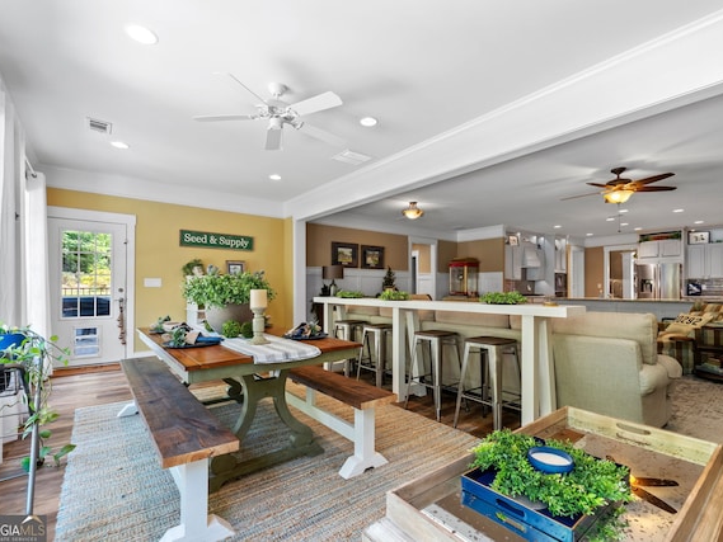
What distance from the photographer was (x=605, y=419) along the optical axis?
1.39 meters

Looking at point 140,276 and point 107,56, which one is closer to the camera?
point 107,56

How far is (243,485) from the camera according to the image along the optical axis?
213 cm

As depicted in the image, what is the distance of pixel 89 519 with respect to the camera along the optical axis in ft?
6.09

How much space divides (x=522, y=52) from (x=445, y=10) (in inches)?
26.5

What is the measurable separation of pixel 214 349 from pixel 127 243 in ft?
13.4

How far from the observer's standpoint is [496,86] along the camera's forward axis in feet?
9.02

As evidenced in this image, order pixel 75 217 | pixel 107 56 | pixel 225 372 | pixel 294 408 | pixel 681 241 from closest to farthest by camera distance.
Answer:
pixel 225 372 < pixel 107 56 < pixel 294 408 < pixel 75 217 < pixel 681 241

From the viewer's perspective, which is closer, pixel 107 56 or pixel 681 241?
pixel 107 56

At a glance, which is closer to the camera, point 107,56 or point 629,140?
point 107,56

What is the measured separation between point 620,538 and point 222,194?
632cm

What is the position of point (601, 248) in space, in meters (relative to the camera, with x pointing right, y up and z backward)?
(7.25, 0.69, -10.72)

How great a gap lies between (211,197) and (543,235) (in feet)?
27.3

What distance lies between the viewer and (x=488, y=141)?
3.21 meters

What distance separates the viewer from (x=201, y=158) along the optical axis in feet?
14.6

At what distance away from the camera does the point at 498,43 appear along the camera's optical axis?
229cm

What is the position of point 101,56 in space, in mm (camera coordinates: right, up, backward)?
(-1753, 1449, -2500)

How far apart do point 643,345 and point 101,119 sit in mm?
4986

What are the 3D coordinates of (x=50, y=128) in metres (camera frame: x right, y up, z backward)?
(-3.08, 1.41, -3.69)

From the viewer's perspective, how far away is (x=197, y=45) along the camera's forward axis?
238 centimetres

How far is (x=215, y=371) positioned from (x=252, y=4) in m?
2.01

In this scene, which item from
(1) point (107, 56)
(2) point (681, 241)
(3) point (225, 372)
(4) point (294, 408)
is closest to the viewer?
(3) point (225, 372)

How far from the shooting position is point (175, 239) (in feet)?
18.7
